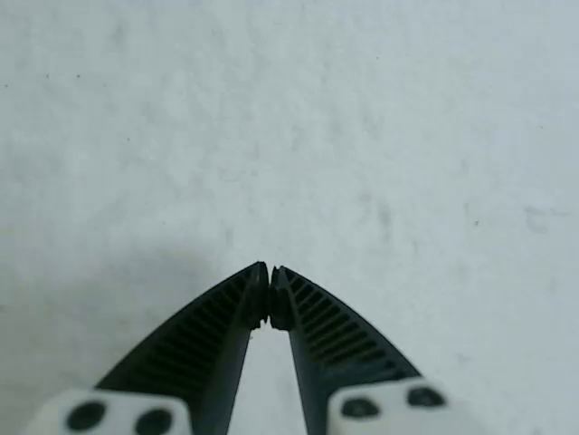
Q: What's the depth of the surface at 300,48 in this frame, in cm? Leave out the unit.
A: 19.8
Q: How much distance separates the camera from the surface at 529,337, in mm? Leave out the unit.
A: 209
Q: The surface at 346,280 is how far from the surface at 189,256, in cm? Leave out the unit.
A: 6.9
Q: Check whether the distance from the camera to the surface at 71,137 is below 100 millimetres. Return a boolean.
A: false
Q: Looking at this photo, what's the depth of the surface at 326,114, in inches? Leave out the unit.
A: 7.7
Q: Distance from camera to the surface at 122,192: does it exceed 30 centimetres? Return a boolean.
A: false
